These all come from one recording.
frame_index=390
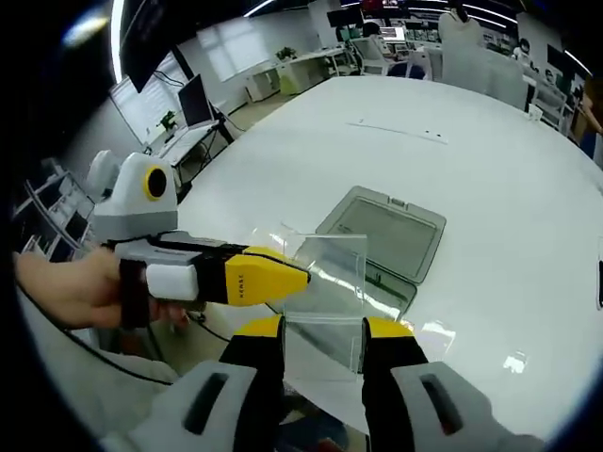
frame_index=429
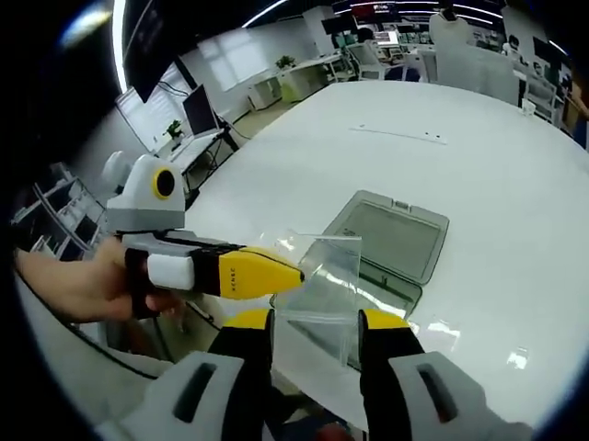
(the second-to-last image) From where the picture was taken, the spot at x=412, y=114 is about 0.486 m away.
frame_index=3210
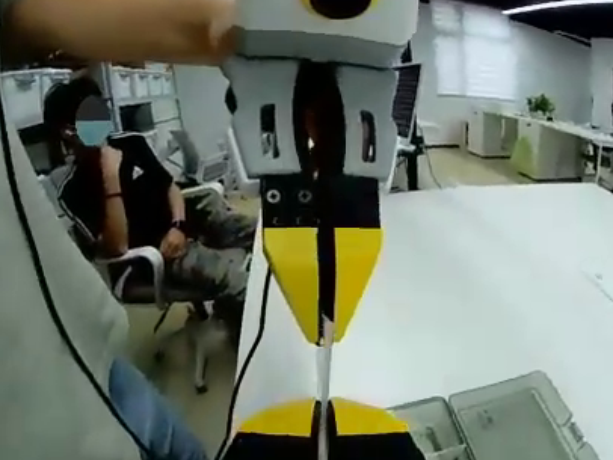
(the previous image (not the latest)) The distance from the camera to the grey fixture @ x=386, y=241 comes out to 0.264 m.
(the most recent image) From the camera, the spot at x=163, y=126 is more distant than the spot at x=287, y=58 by 2.904 m.
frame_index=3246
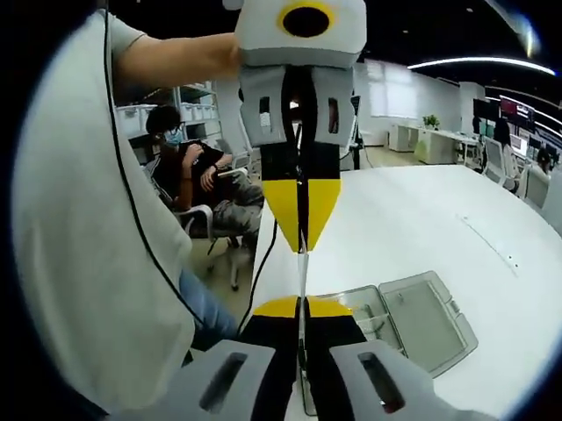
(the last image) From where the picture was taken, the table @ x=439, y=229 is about 0.368 m away.
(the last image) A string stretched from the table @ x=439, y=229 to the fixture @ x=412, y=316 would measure 0.281 m.
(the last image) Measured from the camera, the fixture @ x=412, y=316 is 0.200 m away.
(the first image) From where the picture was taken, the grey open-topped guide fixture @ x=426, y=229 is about 0.257 m away.
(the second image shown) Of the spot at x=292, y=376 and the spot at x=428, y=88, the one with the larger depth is the spot at x=428, y=88.
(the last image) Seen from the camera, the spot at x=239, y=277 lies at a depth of 1.300 m.
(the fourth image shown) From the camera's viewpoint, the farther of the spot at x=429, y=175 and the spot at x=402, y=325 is the spot at x=429, y=175.
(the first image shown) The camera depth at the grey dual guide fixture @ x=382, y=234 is 0.277 m.
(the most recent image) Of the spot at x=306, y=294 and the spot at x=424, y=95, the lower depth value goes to the spot at x=306, y=294.
